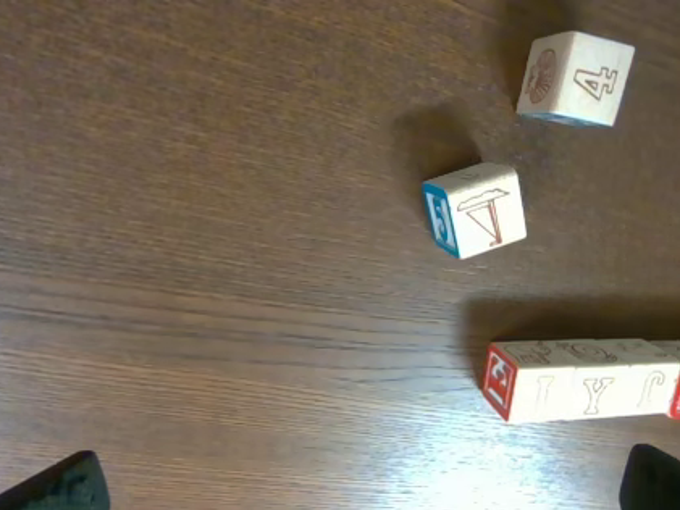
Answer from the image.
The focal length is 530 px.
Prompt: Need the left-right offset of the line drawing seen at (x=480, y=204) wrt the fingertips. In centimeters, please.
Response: 4.5 centimeters to the right

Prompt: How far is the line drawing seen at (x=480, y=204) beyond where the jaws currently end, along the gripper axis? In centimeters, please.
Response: 13.1 centimeters

